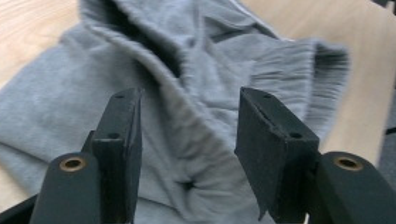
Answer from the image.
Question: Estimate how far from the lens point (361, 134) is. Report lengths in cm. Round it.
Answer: Around 27 cm.

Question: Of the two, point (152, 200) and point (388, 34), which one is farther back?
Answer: Point (388, 34).

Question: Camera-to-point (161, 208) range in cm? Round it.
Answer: Around 18 cm.

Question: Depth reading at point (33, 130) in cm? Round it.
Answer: Around 17 cm.

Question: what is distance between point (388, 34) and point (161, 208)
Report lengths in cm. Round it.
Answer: Around 38 cm.

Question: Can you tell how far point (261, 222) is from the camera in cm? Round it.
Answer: Around 19 cm.

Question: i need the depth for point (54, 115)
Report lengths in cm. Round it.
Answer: Around 17 cm.

